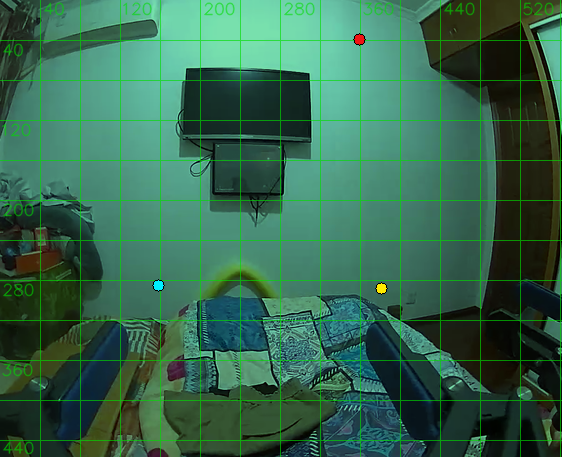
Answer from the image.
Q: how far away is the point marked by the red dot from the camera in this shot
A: 1.64 m
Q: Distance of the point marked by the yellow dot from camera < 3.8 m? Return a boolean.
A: True
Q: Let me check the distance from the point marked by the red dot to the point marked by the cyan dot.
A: 2.10 m
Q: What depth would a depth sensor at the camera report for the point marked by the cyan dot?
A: 1.56 m
